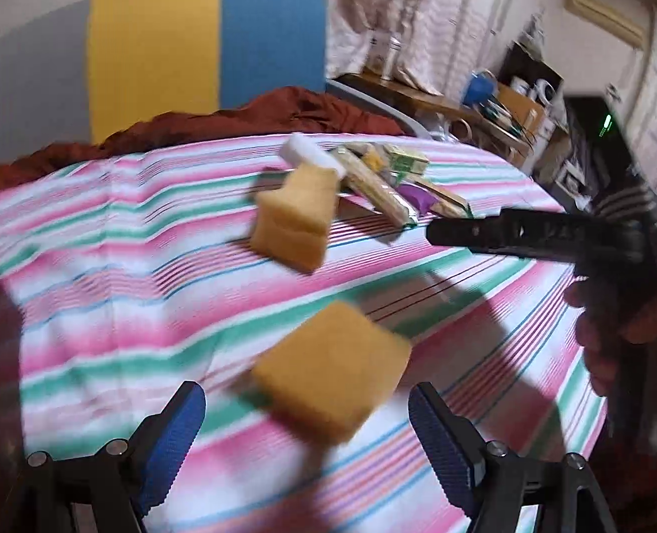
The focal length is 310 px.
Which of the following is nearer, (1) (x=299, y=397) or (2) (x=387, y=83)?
(1) (x=299, y=397)

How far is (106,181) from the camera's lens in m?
0.276

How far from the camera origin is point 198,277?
0.209m

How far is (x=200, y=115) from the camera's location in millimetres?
394

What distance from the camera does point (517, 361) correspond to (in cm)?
21.7

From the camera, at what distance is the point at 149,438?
67 millimetres

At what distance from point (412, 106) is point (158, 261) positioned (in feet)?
3.367

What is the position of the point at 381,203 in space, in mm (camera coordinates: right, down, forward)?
(49, -59, 278)

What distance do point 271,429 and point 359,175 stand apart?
223 millimetres

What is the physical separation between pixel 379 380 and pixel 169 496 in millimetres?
123

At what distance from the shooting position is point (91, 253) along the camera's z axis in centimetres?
19.6

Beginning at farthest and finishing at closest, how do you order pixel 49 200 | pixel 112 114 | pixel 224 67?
pixel 224 67, pixel 112 114, pixel 49 200

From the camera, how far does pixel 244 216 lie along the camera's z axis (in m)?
0.273

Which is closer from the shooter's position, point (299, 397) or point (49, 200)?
point (299, 397)

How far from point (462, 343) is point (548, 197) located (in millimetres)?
690

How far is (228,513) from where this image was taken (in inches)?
4.20

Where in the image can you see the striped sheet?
[123,270]

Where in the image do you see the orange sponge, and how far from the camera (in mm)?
(330, 370), 142 mm

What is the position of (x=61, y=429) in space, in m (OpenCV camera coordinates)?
(-0.151, 0.088, 0.105)
